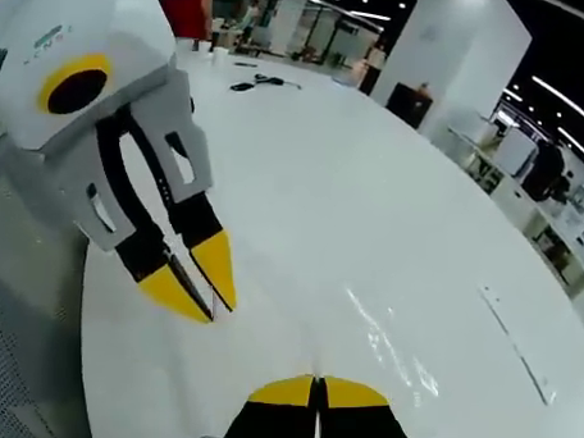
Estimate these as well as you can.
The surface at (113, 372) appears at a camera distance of 16.4 cm.
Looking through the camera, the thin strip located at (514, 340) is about 31.9 cm away.
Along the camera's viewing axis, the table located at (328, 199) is 45.0 cm out.
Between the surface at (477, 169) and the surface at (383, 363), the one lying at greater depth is the surface at (477, 169).
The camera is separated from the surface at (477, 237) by 54.8 cm.
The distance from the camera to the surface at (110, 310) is 20.4 cm.
